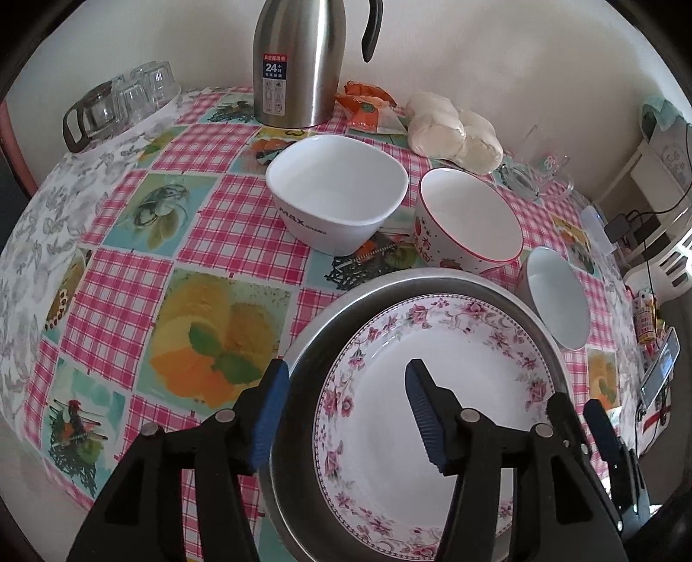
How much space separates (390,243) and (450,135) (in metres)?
0.195

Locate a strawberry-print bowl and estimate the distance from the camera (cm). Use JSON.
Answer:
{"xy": [467, 221], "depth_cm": 26.1}

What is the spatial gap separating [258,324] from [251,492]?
0.131 meters

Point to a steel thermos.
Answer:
(299, 65)

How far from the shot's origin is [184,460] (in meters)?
0.060

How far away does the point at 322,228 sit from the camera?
19.1 cm

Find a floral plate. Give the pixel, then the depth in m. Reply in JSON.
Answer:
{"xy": [467, 359], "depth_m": 0.182}

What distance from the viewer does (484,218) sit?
0.809ft

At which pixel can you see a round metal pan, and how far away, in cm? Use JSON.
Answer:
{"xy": [389, 285], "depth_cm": 16.8}

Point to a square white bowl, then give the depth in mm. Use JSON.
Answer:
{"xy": [337, 199], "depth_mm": 266}

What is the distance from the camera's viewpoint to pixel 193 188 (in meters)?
0.250

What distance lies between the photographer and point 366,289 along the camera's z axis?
0.164 m

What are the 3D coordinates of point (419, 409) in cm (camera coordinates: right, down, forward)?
(2.8, 4.3, 9.2)

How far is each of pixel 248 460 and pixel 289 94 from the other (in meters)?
0.385

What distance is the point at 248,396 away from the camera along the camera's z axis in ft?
0.274

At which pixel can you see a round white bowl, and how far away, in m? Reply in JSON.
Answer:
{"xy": [558, 298], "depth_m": 0.231}

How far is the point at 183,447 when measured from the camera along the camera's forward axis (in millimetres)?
61

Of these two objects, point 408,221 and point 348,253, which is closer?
point 348,253

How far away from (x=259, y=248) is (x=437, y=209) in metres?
0.191

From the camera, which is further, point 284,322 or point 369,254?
point 369,254

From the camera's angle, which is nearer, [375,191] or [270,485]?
[270,485]

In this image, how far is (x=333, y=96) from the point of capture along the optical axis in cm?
31.5

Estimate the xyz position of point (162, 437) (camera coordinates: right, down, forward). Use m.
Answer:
(-0.057, 0.044, 0.060)
